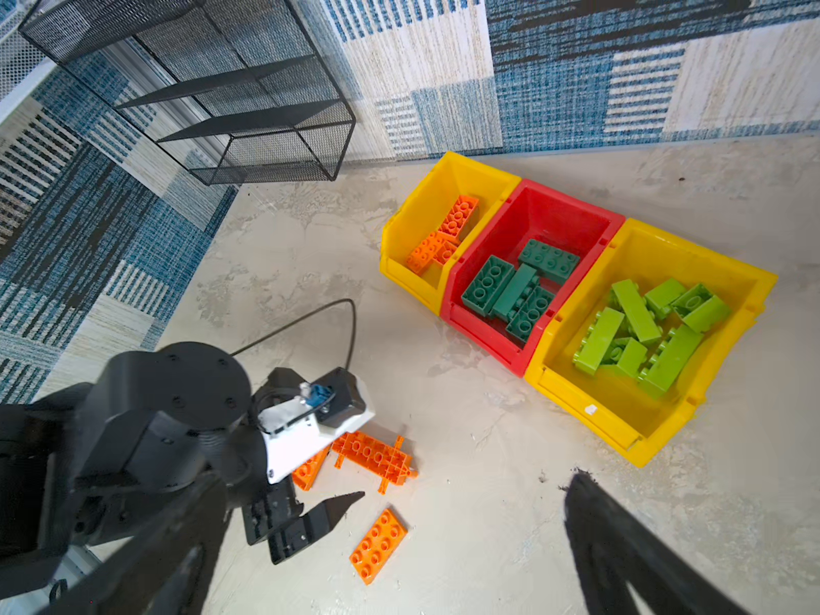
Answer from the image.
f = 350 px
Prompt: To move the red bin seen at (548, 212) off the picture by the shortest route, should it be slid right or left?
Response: right

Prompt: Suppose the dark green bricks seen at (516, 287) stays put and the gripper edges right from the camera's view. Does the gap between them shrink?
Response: yes

